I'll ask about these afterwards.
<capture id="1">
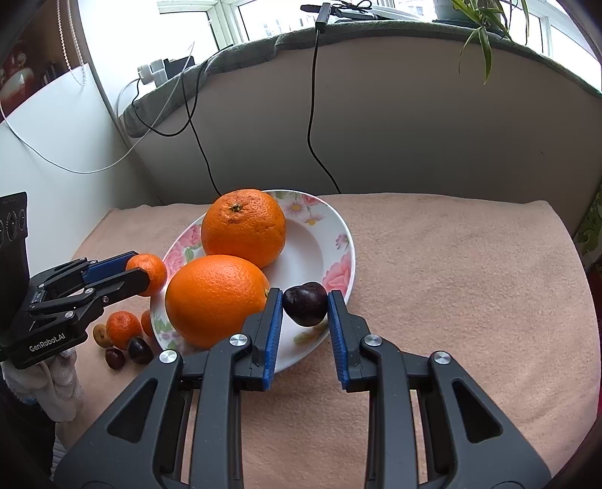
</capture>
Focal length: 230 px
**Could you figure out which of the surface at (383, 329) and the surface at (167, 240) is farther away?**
The surface at (167, 240).

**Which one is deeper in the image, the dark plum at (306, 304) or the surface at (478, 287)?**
The surface at (478, 287).

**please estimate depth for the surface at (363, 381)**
65 mm.

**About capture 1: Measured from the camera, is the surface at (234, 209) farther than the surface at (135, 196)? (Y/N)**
N.

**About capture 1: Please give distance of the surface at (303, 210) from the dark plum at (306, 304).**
109 mm.

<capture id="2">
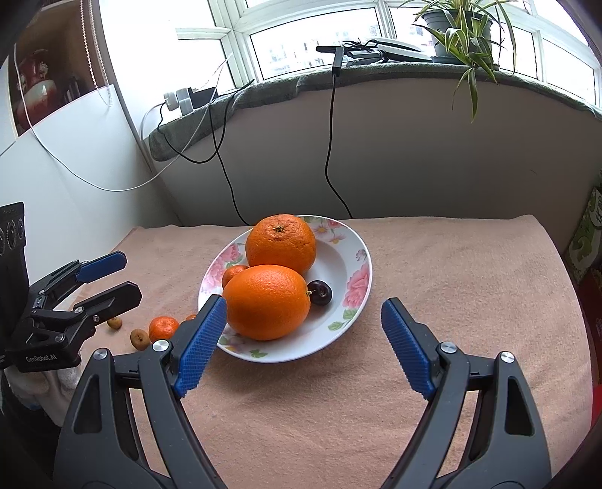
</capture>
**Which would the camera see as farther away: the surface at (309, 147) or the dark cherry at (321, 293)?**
The surface at (309, 147).

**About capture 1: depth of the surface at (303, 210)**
204 mm.

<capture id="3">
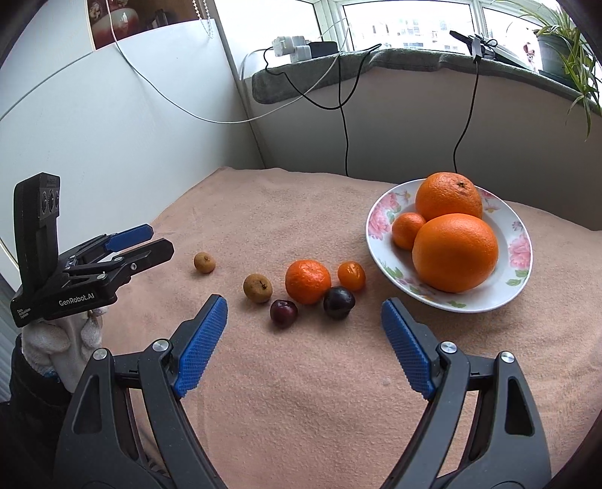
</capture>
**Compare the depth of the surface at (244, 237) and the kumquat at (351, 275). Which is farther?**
The surface at (244, 237).

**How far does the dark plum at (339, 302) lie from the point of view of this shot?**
175 mm.

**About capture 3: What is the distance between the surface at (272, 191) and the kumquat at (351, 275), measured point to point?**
220 mm.

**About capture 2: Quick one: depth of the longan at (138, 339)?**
204 mm.

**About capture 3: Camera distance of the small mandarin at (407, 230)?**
194 mm.

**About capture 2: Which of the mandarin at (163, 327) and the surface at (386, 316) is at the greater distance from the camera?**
The mandarin at (163, 327).

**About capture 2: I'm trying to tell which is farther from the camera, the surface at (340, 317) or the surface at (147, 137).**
The surface at (147, 137).

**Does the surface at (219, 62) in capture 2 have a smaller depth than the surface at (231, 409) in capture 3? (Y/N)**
N.

